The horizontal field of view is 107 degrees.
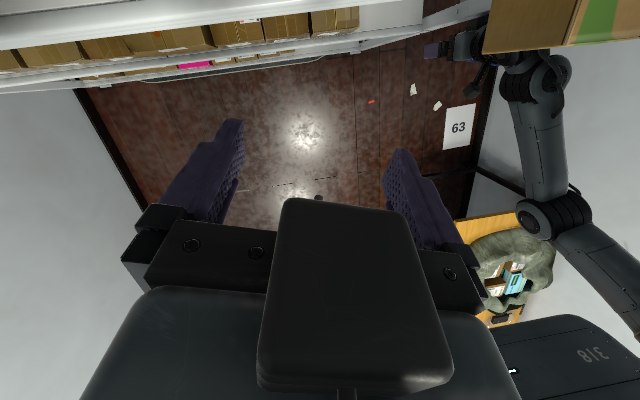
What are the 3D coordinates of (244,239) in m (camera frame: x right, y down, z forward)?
(-0.023, 0.012, 0.071)

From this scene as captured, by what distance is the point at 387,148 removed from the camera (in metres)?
1.73

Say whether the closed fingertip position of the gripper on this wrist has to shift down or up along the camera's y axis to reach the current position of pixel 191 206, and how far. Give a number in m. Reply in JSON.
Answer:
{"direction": "down", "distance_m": 0.033}

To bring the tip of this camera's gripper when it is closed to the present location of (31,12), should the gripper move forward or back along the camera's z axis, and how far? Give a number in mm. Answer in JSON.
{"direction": "forward", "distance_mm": 55}

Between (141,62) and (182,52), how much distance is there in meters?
0.12

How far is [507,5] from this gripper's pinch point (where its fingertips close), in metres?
0.25

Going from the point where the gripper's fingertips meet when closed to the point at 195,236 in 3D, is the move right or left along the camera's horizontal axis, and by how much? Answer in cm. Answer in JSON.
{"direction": "left", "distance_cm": 3.5}

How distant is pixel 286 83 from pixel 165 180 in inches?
41.77

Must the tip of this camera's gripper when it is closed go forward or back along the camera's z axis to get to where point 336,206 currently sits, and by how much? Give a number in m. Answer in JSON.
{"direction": "back", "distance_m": 0.098}

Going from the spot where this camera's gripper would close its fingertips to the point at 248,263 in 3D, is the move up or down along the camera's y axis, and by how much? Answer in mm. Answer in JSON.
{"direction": "down", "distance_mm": 48}

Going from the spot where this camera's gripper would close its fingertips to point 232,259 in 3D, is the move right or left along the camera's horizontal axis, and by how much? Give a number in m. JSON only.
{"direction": "left", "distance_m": 0.023}

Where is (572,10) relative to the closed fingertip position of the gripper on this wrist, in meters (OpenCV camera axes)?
(0.191, -0.112, 0.024)

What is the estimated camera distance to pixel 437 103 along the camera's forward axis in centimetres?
161.4

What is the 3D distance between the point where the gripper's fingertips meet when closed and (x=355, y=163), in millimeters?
1640

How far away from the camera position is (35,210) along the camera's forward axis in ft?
3.33

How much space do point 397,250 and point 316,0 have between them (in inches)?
10.70

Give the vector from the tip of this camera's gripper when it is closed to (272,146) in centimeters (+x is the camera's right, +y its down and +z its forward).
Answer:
(-32.5, -33.6, 146.9)

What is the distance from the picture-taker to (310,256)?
4.6 cm

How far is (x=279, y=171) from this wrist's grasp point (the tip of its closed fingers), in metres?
1.60

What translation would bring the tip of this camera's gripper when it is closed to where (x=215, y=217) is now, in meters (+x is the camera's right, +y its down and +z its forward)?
(-0.048, 0.039, -0.044)
